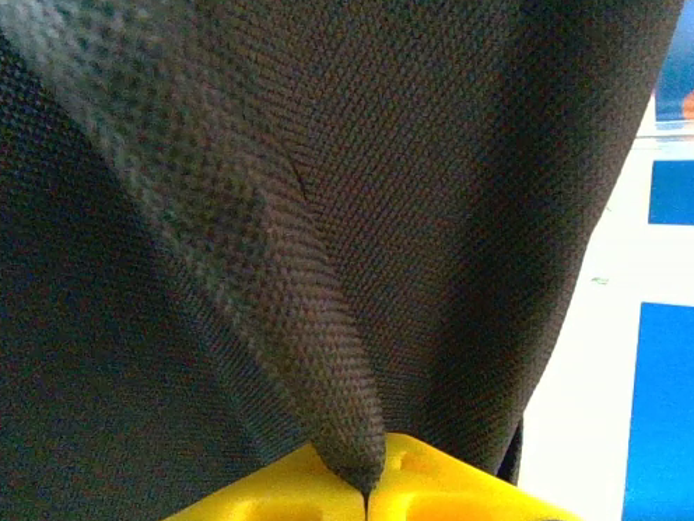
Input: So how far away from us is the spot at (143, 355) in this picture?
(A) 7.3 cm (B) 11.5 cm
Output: B
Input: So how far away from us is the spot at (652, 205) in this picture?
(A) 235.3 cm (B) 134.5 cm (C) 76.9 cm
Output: C
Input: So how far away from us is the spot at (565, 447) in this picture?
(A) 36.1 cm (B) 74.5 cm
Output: B
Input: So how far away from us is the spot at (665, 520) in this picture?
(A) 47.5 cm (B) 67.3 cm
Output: B
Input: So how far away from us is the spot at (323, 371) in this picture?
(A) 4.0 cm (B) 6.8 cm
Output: B
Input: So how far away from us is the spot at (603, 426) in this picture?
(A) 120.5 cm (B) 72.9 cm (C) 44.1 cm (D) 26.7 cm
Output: B
